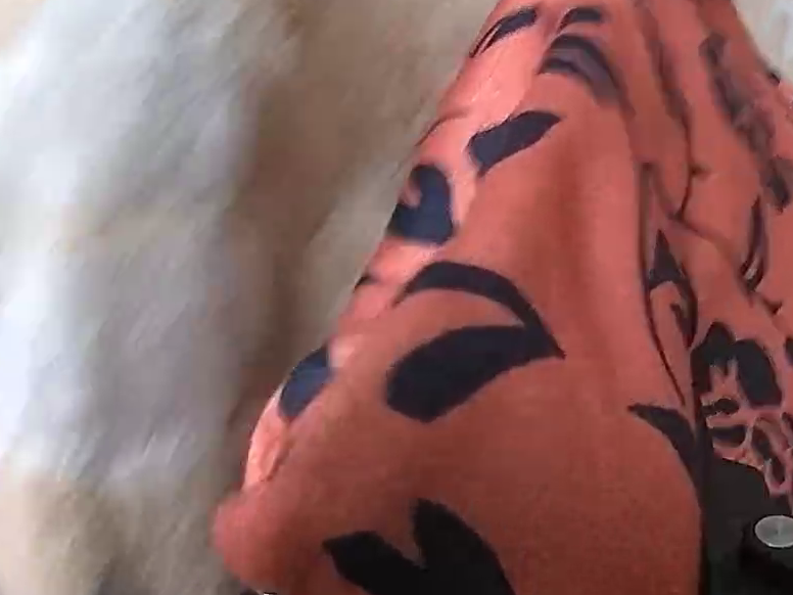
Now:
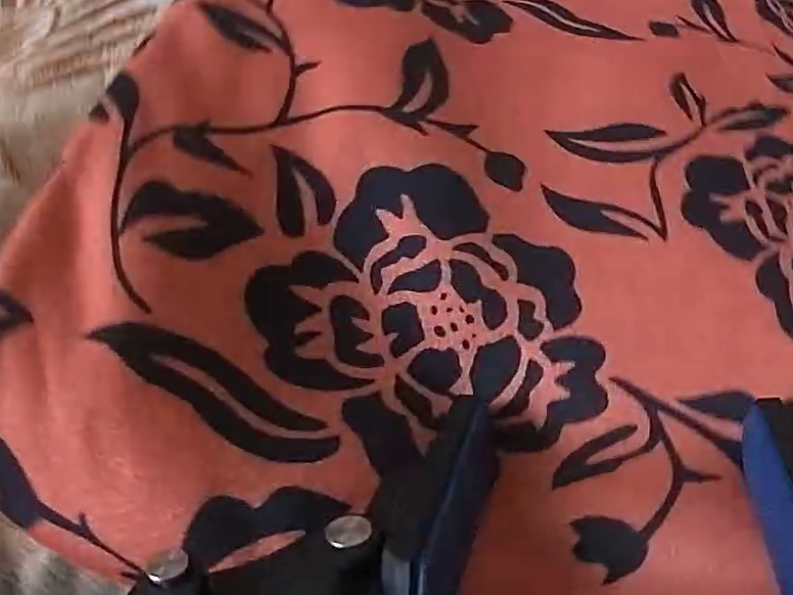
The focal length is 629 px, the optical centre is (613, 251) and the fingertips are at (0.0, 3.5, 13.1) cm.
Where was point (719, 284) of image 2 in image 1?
out of view
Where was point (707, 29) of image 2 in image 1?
out of view
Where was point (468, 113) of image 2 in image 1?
[776, 292]
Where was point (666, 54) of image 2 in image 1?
out of view
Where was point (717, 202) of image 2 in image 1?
out of view
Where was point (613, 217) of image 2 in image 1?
out of view
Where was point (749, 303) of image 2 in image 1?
out of view
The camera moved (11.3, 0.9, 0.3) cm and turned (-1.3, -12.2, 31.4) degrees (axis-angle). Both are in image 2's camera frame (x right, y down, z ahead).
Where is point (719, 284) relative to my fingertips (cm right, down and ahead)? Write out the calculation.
Match in image 1: out of view, so can't triangulate
Depth by eye ≈ 14.1 cm
Right of the camera = (x - centre x) * depth / focal length = (719 - 613) * 14.1 / 629 = 2.4 cm
Down from the camera = (y - centre y) * depth / focal length = (284 - 251) * 14.1 / 629 = 0.7 cm
From the fingertips = (right, down, depth) - fingertips = (2.4, 0.7, 14.1) - (0.0, 3.5, 13.1) = (2.4, -2.8, 1.0) cm
Would the fingertips close on that exact spot? no
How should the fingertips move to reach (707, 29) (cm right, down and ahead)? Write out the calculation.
Match in image 1: out of view, so can't triangulate
Depth by eye ≈ 22.0 cm
Right of the camera ≈ 3.5 cm
Down from the camera ≈ -8.2 cm
From the fingertips = (right, down, depth) - fingertips = (3.5, -8.2, 22.0) - (0.0, 3.5, 13.1) = (3.5, -11.7, 8.9) cm
Would the fingertips close on that exact spot? no
